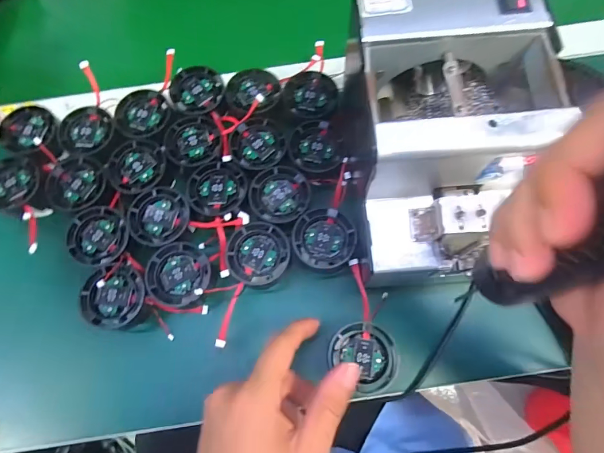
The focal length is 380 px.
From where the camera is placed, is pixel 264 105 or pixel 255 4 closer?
pixel 264 105

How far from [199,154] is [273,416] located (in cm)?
23.0

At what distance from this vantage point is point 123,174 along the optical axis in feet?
1.143

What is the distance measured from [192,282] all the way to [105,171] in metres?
0.131

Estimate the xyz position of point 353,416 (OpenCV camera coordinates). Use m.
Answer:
(0.058, 0.213, 0.430)

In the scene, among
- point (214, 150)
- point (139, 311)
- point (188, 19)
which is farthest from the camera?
point (188, 19)

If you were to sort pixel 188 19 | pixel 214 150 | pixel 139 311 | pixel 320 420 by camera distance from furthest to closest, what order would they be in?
pixel 188 19
pixel 214 150
pixel 139 311
pixel 320 420

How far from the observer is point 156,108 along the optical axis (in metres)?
0.371

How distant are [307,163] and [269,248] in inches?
3.35

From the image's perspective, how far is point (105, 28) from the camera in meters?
1.816

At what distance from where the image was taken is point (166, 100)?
370mm

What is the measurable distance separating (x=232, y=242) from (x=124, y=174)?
0.123 m

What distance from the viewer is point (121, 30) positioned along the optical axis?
185.3 centimetres

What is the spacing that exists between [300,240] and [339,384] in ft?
0.390

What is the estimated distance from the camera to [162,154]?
1.141 feet

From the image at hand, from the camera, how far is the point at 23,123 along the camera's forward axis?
36.5cm

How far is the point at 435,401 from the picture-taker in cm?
100.0

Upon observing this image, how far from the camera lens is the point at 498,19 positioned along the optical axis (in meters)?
0.243

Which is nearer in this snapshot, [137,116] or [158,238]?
[158,238]

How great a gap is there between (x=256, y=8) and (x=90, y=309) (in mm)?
2054

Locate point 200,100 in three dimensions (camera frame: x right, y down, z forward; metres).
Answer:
(-0.098, -0.122, 0.369)

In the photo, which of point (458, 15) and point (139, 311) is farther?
point (139, 311)

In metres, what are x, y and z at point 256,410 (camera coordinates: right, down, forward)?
(-0.028, 0.111, 0.232)
